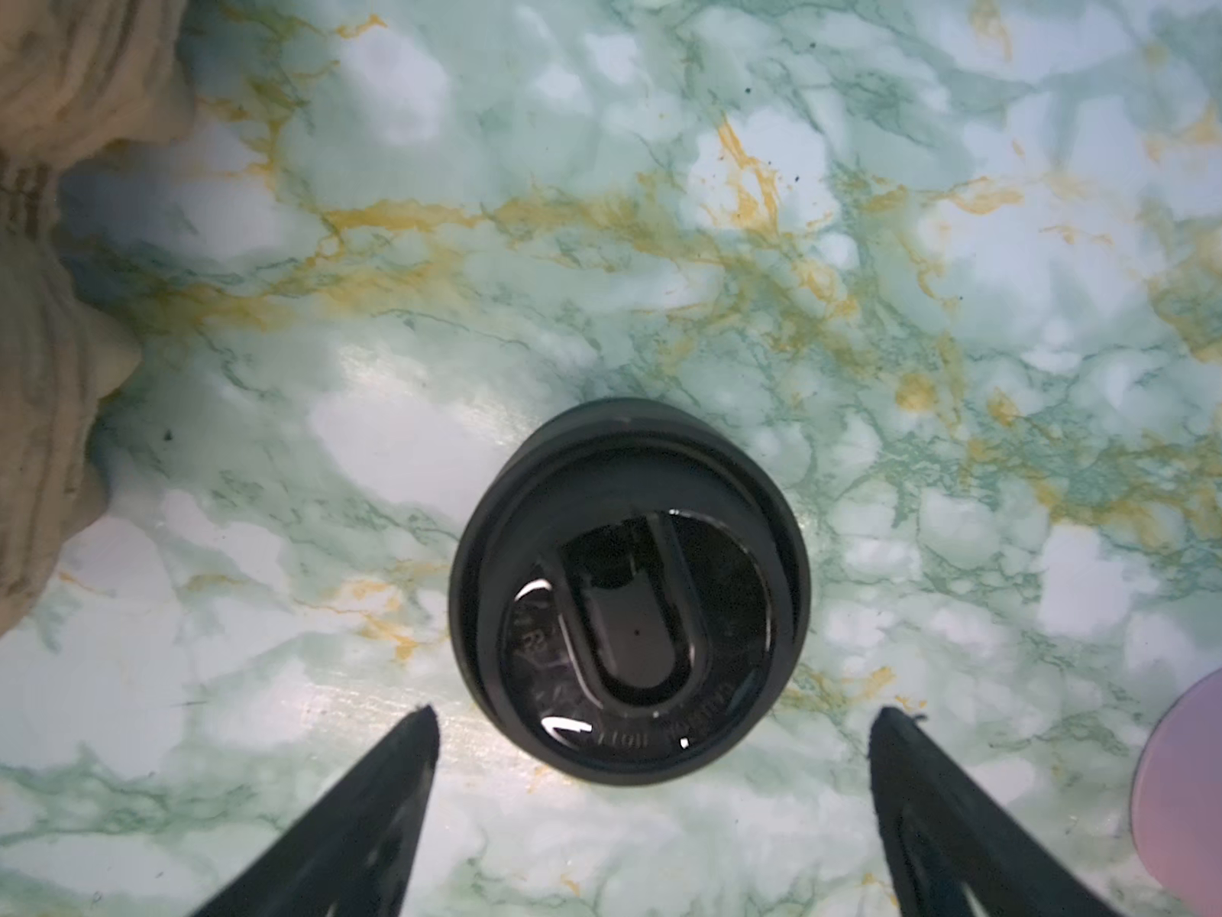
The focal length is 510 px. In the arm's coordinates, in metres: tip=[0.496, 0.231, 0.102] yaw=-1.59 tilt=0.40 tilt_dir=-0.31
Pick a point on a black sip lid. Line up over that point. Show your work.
Black sip lid: at (632, 565)
Spot straight below the gripper: (633, 678)
Error right in the image ≈ 0.000 m
Error up in the image ≈ 0.025 m
Image right, in the arm's axes = (cos(yaw), sin(yaw)) = (cos(-1.59), sin(-1.59)) = (-0.019, -1.000)
Image up, in the arm's axes = (-sin(yaw), cos(yaw)) = (1.000, -0.019)
Move = error right × image right + error up × image up = 0.000 × (-0.019, -1.000) + 0.025 × (1.000, -0.019) = (0.025, 0.000) m
Target = tip + move = (0.496, 0.231) + (0.025, 0.000) = (0.521, 0.231) m
Distance to move = √(0.025² + 0.000²) = 0.025 m
Lined up already (within 0.02 m)? 0.025 ≥ 0.02, so no
